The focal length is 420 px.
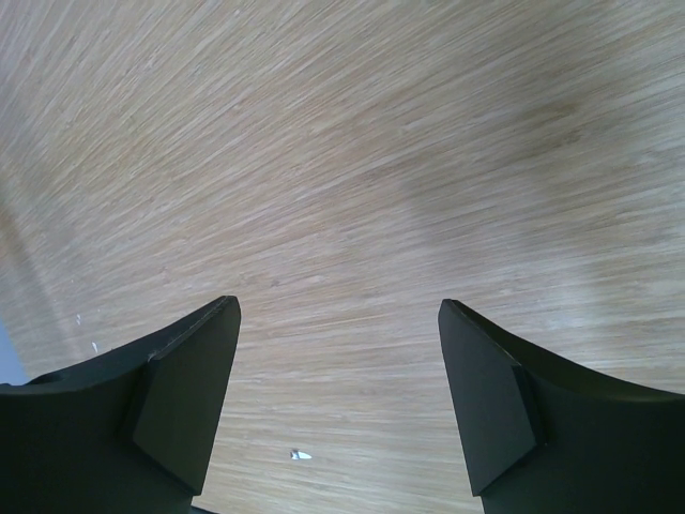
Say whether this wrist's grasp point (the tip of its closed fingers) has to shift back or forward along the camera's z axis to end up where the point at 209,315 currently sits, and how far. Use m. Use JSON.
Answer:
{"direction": "back", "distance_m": 0.030}

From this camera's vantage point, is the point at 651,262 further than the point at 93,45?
No

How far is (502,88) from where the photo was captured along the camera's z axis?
0.192m

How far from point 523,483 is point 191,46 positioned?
0.320 m

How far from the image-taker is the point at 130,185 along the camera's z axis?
15.20 inches

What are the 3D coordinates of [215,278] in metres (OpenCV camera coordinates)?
(-0.109, 0.019, 0.354)

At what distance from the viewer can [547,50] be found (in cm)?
17.8

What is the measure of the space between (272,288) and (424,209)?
0.140m

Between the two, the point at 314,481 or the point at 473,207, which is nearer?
the point at 473,207

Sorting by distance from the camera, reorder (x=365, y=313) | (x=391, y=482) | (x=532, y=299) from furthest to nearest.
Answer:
1. (x=391, y=482)
2. (x=365, y=313)
3. (x=532, y=299)

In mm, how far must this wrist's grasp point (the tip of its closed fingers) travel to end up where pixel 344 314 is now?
138

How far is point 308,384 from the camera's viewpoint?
0.326 m

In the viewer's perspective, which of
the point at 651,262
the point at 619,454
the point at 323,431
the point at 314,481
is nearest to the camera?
the point at 619,454

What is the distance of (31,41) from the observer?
1.349ft

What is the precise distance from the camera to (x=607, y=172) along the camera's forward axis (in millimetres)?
179

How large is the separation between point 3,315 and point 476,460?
877 mm

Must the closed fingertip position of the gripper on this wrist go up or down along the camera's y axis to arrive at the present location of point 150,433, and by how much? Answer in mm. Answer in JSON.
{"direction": "down", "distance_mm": 17}

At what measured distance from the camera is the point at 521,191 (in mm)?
200

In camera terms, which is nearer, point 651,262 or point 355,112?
point 651,262

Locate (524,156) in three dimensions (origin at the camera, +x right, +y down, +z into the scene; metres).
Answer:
(0.085, -0.047, 0.195)

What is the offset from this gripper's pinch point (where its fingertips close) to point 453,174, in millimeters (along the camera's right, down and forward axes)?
(59, -61, 67)

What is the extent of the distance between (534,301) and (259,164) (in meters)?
0.194

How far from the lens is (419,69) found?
21.0 centimetres

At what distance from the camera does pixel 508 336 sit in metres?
0.106

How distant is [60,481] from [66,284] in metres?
0.565

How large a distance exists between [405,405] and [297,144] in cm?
18.5

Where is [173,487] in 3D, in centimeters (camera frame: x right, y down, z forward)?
(-3.9, 5.3, 9.5)
